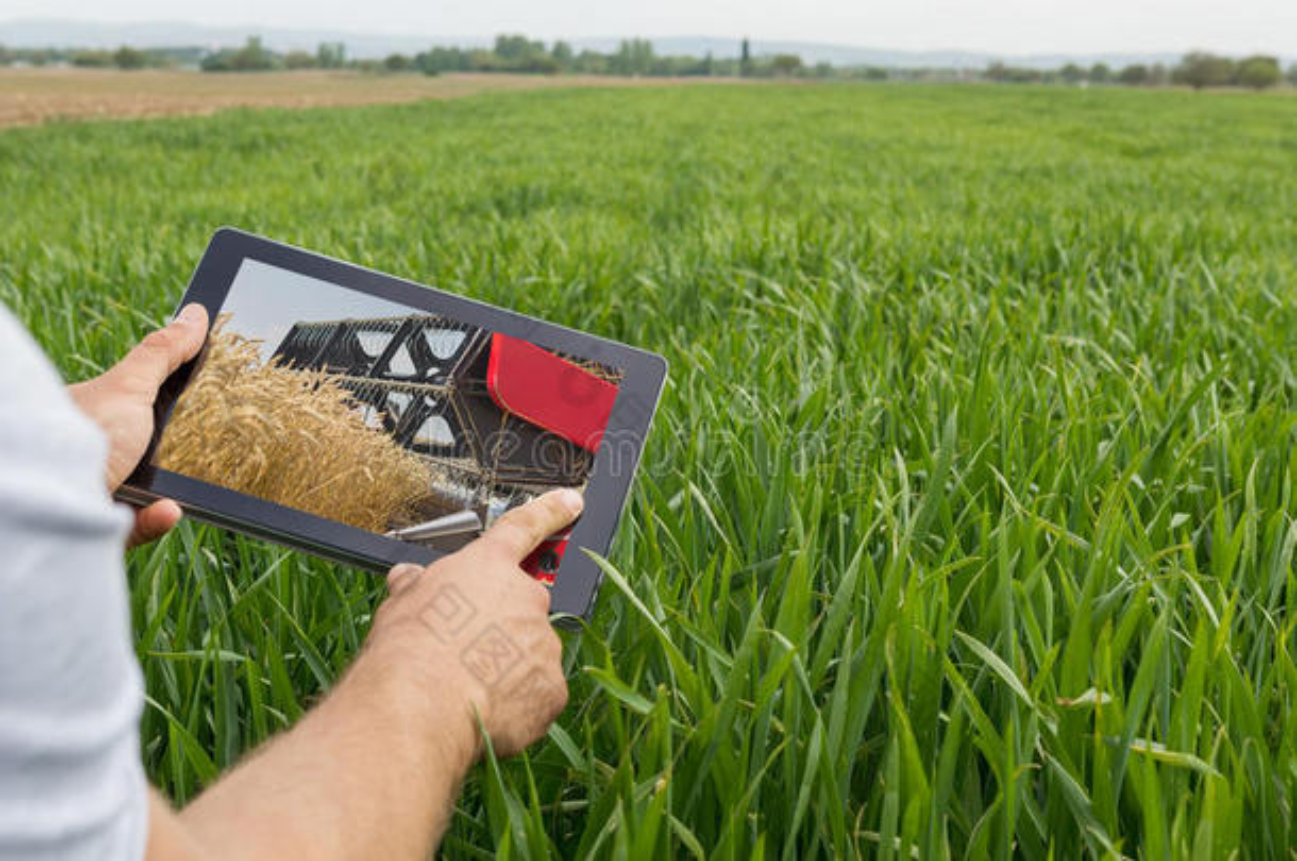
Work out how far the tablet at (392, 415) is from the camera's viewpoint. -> 717 millimeters.
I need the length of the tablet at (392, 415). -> 255 millimeters.
